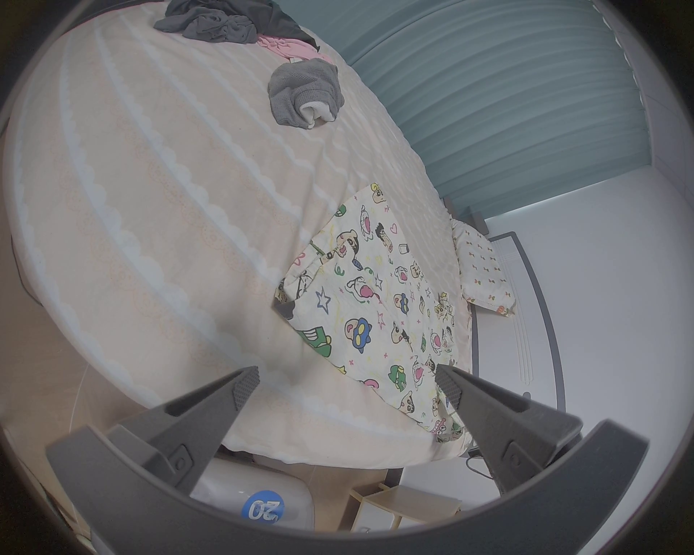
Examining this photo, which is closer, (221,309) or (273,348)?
(221,309)

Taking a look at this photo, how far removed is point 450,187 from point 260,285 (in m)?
1.75

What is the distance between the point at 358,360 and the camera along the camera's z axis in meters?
0.23

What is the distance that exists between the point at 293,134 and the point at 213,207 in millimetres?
202

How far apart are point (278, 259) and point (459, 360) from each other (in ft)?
2.45

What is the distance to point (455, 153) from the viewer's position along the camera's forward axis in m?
1.16

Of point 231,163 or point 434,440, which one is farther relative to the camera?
point 434,440

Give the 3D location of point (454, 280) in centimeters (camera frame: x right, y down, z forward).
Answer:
(49.1, 1.1, 77.6)

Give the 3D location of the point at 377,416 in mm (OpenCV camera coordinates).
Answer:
(46, 206, 236)

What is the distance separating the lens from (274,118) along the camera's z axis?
0.23 m

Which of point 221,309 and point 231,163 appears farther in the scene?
point 231,163

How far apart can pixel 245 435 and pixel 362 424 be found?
155 mm

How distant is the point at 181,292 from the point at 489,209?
2.05 m

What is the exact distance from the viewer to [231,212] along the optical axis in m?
0.16

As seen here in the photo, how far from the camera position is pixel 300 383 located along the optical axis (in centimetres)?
17.2

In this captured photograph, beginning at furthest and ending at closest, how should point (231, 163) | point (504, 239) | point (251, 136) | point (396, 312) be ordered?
point (504, 239) > point (396, 312) > point (251, 136) > point (231, 163)

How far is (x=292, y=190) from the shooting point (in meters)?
0.22

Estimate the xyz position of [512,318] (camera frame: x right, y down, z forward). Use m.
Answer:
(0.938, 0.228, 0.830)

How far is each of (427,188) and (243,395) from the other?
1.11 m

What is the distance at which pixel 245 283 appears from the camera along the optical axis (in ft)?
0.52

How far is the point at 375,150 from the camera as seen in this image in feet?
1.61

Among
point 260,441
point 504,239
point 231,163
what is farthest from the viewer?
point 504,239

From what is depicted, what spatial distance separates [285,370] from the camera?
16.3 centimetres
